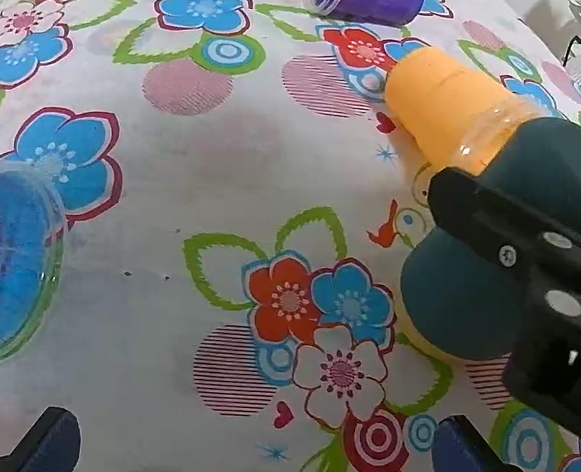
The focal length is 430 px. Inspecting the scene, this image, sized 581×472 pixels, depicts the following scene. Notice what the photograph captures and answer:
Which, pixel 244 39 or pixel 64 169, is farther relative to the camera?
pixel 244 39

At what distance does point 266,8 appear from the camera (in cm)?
30.8

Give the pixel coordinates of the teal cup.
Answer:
(571, 181)

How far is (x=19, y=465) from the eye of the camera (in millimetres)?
70

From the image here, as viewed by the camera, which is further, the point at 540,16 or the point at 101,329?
the point at 540,16

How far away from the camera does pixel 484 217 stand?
0.10m

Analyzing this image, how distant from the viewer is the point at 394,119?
260 mm

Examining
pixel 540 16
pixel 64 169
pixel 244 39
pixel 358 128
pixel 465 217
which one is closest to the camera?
pixel 465 217

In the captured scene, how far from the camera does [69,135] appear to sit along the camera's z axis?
0.21 meters

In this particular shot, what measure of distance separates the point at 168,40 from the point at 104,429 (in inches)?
9.69

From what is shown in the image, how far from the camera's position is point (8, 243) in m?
0.16

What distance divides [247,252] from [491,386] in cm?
13.3

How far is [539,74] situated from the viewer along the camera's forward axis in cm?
35.7

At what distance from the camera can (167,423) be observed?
14.8cm

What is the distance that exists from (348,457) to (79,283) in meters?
0.14

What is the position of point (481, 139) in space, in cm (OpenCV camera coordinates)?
(9.0, -4.7, 18.4)

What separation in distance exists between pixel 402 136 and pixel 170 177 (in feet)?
0.46

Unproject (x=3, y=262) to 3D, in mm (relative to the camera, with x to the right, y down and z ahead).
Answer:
(-129, 8, 161)
